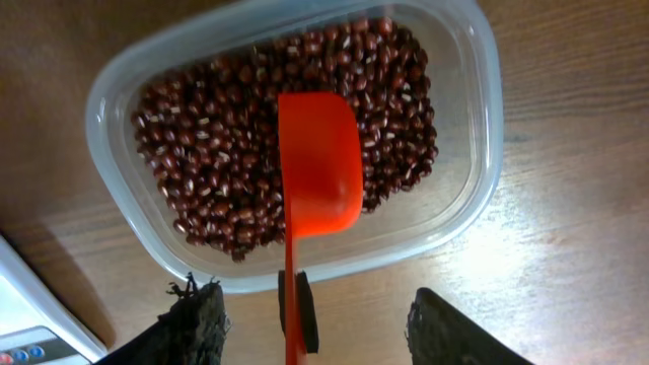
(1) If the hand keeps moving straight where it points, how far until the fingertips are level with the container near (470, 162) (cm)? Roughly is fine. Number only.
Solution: 6
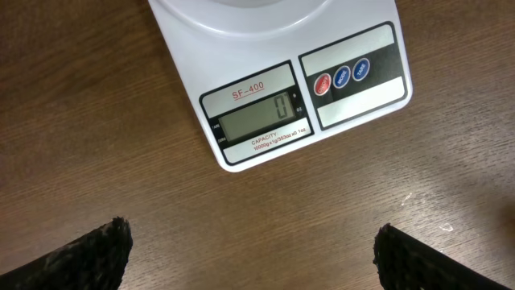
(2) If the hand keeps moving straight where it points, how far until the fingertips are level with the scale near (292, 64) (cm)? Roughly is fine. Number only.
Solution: 11
